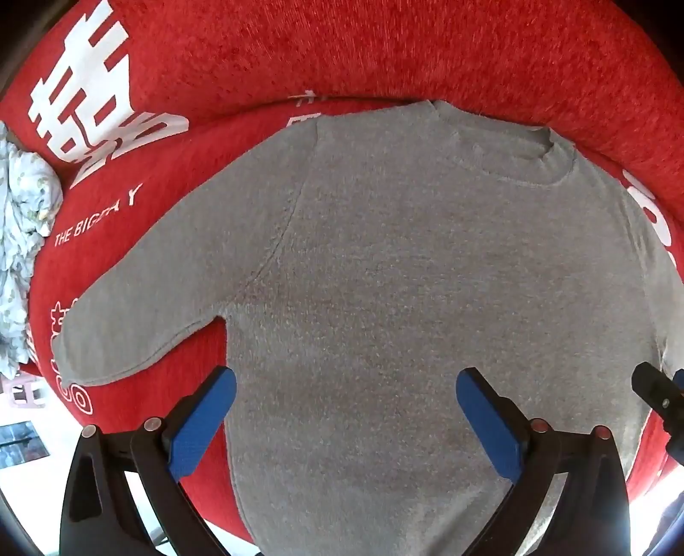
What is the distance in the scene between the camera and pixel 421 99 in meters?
0.20

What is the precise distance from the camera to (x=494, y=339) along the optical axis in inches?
5.97

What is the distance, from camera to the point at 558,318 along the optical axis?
14.5cm

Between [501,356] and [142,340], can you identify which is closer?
[501,356]

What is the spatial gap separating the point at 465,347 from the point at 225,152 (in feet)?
0.92

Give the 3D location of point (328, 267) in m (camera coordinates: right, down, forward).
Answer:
(-0.011, -0.014, 0.176)

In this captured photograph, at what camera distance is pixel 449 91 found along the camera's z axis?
0.17m

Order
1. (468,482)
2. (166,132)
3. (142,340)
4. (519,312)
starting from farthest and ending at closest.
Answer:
(166,132), (142,340), (519,312), (468,482)

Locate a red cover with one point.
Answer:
[342,47]

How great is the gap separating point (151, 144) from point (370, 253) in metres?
0.36

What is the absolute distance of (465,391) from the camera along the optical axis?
0.309 ft

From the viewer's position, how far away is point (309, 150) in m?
0.20

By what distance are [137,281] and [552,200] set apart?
399 mm

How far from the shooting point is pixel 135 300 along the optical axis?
20.6 cm

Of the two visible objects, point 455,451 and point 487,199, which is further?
point 487,199

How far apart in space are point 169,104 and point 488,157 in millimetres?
338

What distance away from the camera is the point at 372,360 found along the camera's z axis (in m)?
0.16

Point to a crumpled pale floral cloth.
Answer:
(21, 239)

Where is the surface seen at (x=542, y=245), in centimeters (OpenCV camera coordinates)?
(15.2, -3.4, 16.0)
